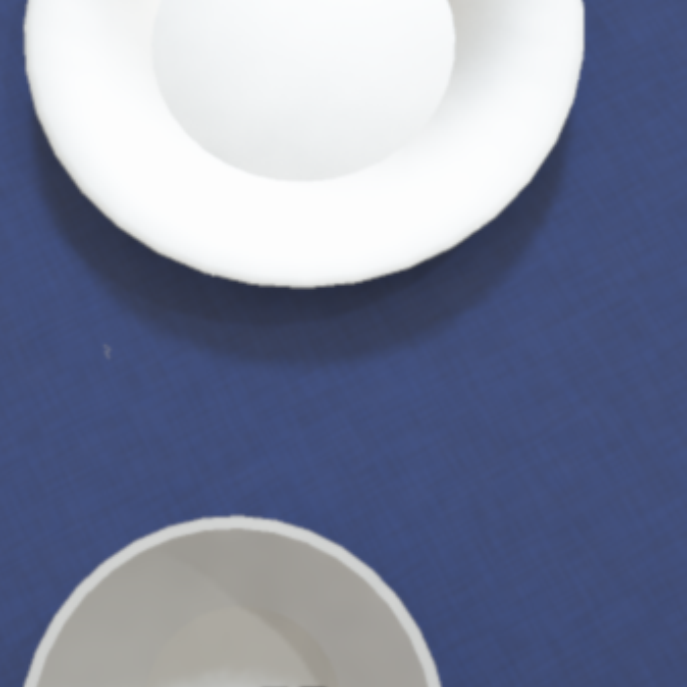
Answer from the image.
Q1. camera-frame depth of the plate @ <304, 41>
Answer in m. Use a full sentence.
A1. Looking through the camera, the plate @ <304, 41> is about 0.287 m away.

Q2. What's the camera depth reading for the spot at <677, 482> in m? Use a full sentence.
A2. From the look of it, the spot at <677, 482> is 0.260 m from the camera.

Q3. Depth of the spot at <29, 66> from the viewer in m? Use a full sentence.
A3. From where the picture was taken, the spot at <29, 66> is about 0.268 m away.

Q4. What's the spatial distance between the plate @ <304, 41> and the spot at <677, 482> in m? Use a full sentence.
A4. Measured point to point, the plate @ <304, 41> and the spot at <677, 482> are 0.190 m apart.

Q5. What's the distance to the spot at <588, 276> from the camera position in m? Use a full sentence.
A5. The spot at <588, 276> sits 0.275 m from the camera.

